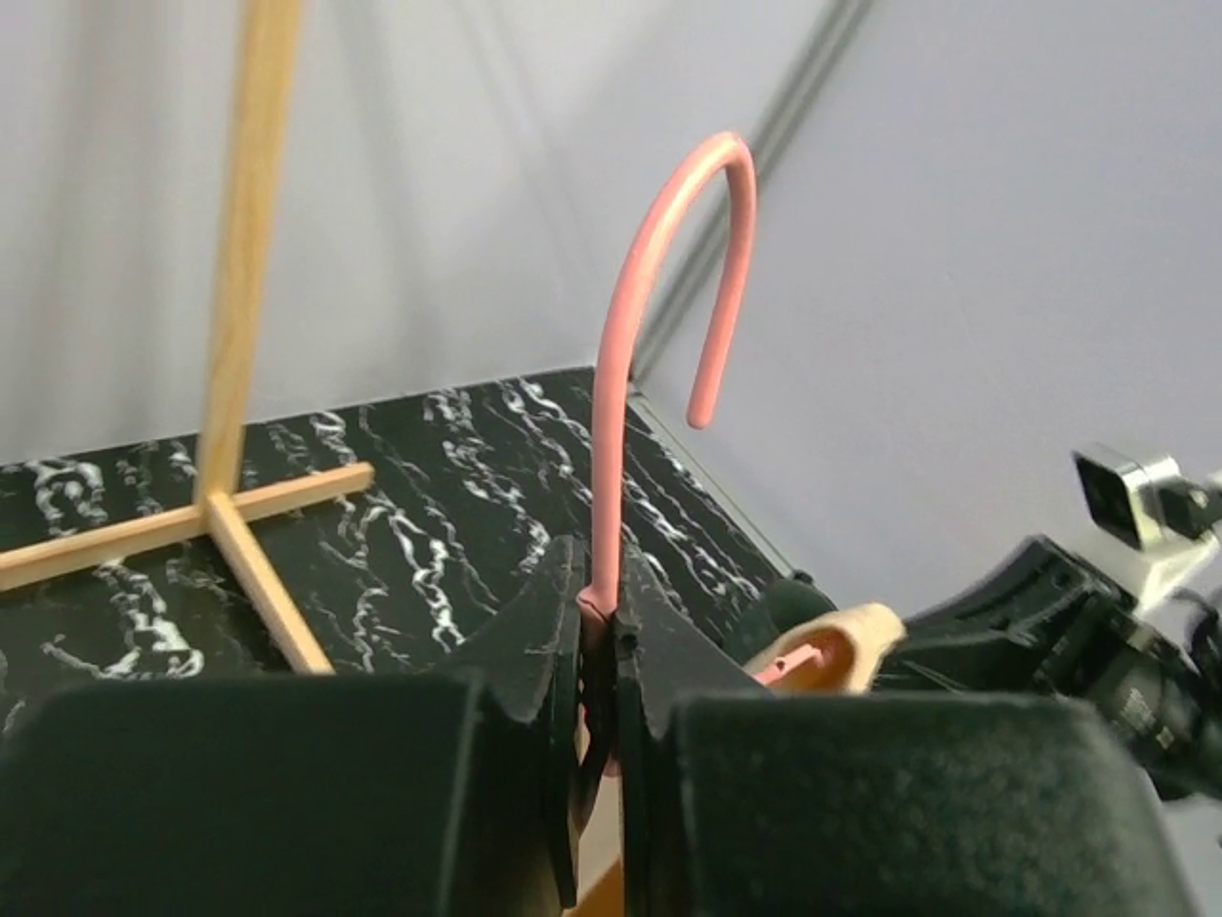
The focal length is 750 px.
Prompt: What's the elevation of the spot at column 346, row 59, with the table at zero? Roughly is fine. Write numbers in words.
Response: thirty-three centimetres

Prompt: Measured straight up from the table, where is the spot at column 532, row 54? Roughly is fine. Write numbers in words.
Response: thirty-six centimetres

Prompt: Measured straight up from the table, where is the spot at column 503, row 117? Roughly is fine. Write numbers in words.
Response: thirty-one centimetres

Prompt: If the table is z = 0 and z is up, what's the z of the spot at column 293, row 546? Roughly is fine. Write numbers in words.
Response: zero centimetres

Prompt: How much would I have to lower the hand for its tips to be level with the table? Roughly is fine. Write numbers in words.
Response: forty-one centimetres

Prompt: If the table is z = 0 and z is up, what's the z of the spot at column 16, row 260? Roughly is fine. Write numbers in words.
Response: eighteen centimetres

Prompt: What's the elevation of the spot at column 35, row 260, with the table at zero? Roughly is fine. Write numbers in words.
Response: eighteen centimetres

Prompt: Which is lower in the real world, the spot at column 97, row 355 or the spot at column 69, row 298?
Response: the spot at column 97, row 355

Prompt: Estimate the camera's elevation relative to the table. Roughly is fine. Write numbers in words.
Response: fifty-two centimetres

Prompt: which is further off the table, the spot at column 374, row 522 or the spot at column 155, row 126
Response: the spot at column 155, row 126

